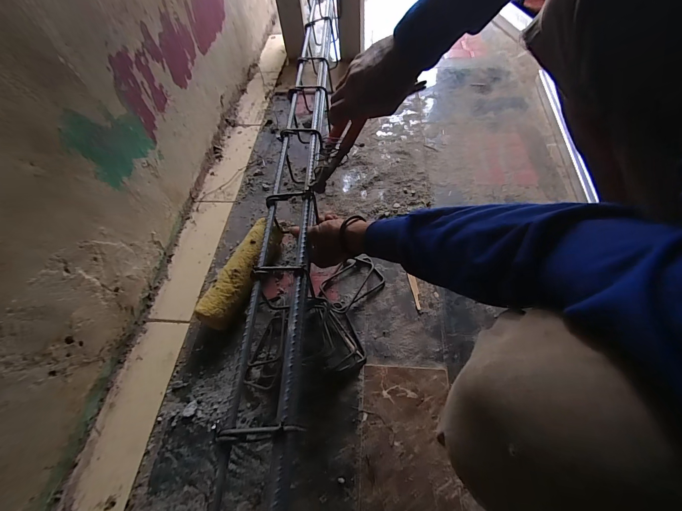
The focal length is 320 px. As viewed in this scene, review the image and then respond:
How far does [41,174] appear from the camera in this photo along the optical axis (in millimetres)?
417

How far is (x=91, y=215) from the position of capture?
1.607 ft

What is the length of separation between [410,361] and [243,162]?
2.146ft

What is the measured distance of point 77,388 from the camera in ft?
1.58

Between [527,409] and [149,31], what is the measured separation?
32.69 inches

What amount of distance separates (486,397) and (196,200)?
0.76 metres

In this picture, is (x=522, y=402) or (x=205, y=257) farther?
(x=205, y=257)

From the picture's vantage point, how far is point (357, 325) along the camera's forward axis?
567mm

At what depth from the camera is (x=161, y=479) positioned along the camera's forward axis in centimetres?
46.2

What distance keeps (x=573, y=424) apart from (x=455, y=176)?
0.69m

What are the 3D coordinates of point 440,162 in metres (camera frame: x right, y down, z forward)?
(0.249, -0.234, 0.794)

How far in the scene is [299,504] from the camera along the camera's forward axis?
429 mm

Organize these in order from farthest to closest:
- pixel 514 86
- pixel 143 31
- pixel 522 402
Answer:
pixel 514 86 > pixel 143 31 > pixel 522 402

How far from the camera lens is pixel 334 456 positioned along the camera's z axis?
460 mm

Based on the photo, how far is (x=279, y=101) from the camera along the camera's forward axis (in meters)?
1.01

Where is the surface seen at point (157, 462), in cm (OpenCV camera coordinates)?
(-27.4, 30.9, 47.3)

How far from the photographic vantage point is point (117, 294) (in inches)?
21.35

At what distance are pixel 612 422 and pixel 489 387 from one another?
0.05 metres

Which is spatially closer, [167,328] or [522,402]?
[522,402]

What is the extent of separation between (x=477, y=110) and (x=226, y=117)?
0.75 meters

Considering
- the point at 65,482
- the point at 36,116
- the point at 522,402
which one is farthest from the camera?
the point at 65,482

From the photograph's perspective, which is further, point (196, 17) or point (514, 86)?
point (514, 86)

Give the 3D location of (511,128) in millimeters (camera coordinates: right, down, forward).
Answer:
(464, -345, 861)
